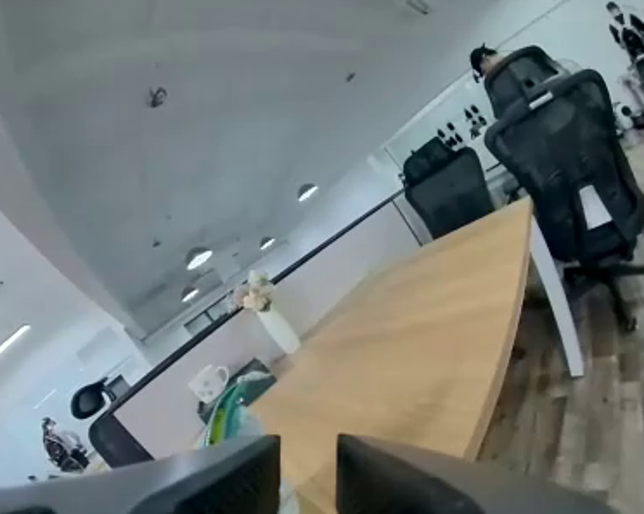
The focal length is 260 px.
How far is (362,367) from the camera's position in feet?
1.561

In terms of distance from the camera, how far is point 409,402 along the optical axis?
30.0 cm

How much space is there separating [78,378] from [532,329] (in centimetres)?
613.3

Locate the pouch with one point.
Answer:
(220, 419)

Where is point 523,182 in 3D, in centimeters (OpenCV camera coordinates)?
(79.2, -32.1, 90.4)

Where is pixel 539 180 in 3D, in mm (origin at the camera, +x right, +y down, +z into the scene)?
(831, -323, 856)

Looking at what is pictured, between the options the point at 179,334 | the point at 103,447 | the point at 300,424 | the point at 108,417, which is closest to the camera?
the point at 300,424

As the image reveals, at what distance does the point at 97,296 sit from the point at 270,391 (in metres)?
2.920

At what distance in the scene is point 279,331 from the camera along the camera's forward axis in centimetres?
88.1

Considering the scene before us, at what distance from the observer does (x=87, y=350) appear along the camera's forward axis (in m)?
3.523

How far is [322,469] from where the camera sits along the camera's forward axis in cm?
27.1

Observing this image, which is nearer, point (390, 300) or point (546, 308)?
point (390, 300)

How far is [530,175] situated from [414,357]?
3.091 feet

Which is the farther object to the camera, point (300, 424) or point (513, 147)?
point (513, 147)

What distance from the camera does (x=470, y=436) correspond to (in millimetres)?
198

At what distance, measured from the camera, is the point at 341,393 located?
1.415ft

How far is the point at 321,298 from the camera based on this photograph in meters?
1.109

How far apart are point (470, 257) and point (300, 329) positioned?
2.183 feet
